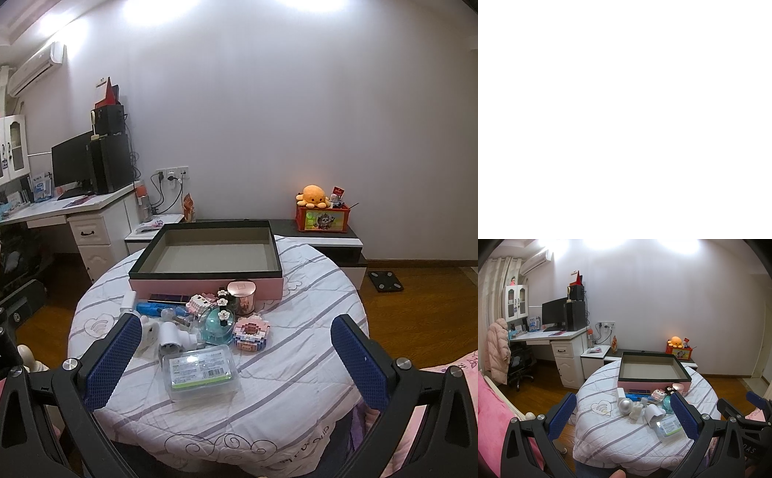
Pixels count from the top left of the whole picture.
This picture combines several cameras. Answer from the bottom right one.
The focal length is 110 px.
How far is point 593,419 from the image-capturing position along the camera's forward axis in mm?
287

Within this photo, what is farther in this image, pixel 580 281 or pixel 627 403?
pixel 580 281

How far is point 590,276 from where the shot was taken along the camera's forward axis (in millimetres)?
1228

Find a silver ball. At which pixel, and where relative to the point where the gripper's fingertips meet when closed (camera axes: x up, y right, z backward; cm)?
(625, 405), offset (-9.2, 0.9, -16.9)

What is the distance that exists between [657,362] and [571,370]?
1.07 m

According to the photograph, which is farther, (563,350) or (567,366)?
(567,366)

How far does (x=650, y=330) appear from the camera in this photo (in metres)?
1.48

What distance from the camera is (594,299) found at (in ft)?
4.52

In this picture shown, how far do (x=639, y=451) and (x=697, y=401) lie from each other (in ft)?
0.91

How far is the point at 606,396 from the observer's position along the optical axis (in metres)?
0.37

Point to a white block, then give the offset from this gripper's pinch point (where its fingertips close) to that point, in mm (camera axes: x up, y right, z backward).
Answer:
(620, 394), offset (-73, -3, -213)

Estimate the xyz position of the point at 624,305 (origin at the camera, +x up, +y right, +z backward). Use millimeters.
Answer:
(722, 27, -1374)

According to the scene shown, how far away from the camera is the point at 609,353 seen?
1490 millimetres

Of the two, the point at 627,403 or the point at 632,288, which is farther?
the point at 632,288

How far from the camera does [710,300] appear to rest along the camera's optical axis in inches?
43.83

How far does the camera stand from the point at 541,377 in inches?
62.24

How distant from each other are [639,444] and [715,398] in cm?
36.1

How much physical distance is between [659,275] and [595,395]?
155.6 centimetres

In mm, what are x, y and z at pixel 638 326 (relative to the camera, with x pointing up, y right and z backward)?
(451, 223, -1475)
